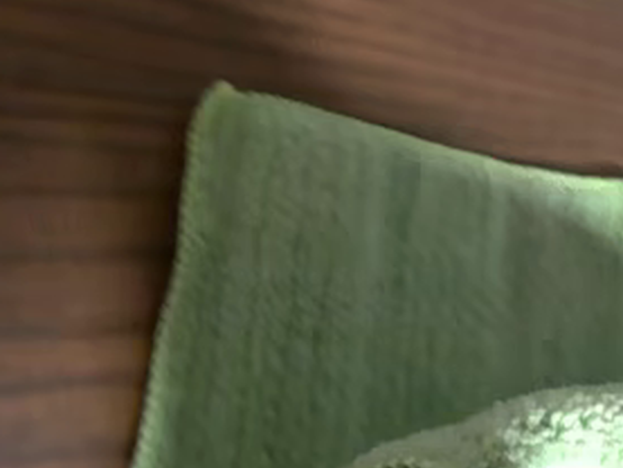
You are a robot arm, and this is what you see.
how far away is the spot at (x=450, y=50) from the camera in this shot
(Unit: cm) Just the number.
20.7

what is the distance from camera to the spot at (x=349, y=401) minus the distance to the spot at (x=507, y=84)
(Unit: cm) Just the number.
-3.4

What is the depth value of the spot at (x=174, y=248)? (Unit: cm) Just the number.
16.1

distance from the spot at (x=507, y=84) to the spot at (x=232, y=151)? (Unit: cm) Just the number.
9.8

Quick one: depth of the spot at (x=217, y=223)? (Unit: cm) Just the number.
16.7

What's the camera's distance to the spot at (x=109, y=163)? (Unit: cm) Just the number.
15.3

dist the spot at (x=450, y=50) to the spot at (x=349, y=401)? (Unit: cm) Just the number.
10.2

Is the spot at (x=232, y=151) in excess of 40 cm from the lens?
No

